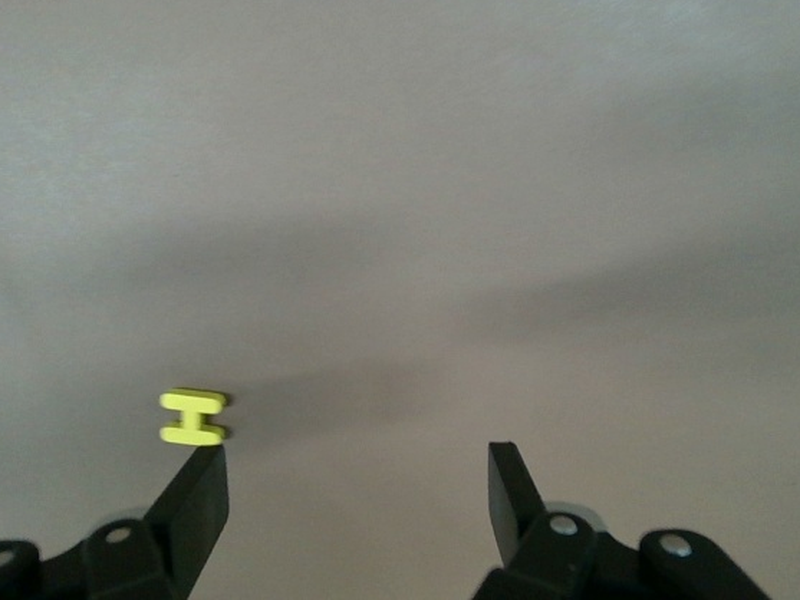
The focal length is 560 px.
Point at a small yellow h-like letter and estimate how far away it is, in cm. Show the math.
Location: (194, 405)
Edge pixels: (191, 444), (193, 389)
Size in pixels = √((193 - 191)² + (444 - 389)²) = 55 px
Actual size ≈ 3.1 cm
Depth = focal length × actual size / size in pixels = 560 × 3.1 / 55 = 31.6 cm
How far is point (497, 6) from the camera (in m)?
0.25
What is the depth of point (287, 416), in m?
0.30
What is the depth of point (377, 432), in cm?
30.2
